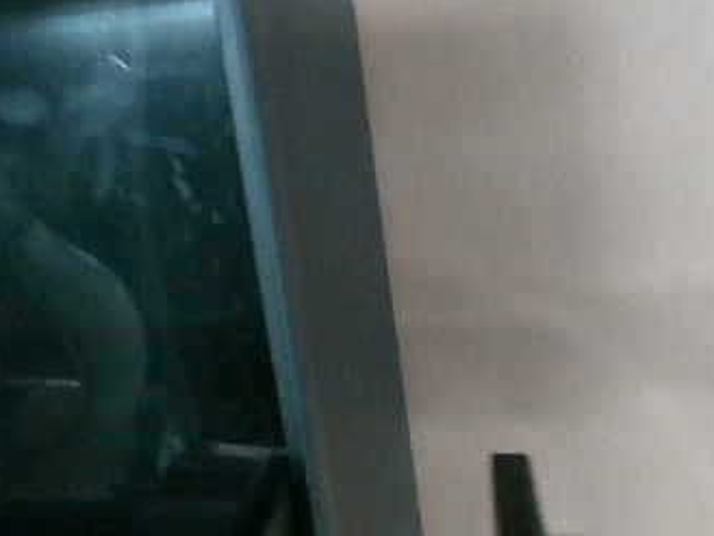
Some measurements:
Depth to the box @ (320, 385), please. From the lens, the box @ (320, 385) is about 14.2 centimeters away.
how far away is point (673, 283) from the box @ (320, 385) The estimated distance from point (673, 283) to the box @ (320, 385) is 12.6 centimeters.
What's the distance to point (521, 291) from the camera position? Along the camera's viewing axis, point (521, 291) is 23.8 centimeters out.
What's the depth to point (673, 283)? From the viewpoint of this photo, point (673, 283) is 22.6 centimeters away.
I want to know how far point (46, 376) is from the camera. Relative to the camera, point (46, 376) sits at a depth of 26.7 centimeters.
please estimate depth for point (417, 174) The camera sees point (417, 174) at a depth of 23.4 centimeters.
